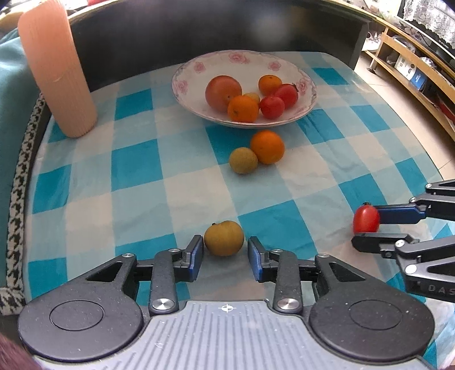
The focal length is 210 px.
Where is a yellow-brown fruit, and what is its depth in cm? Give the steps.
Pixel: (223, 237)
Edge pixels: (221, 222), (228, 256)
Apparent span = √((228 - 221)² + (256 - 222)²) = 35 px
Physical span ≈ 2.4 cm
Depth = focal length · physical span / apparent span = 210 · 2.4 / 35 = 14.4 cm
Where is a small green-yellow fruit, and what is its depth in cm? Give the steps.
Pixel: (243, 160)
Edge pixels: (239, 147), (246, 174)
Apparent span = √((246 - 239)² + (174 - 147)²) = 28 px
Physical span ≈ 2.5 cm
Depth = focal length · physical span / apparent span = 210 · 2.5 / 28 = 18.8 cm
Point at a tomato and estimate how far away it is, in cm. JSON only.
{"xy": [366, 219], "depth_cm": 15.4}
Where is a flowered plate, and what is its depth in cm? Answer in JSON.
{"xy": [199, 85], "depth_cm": 26.2}
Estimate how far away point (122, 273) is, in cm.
7.8
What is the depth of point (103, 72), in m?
0.262
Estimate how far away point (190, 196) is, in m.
0.193
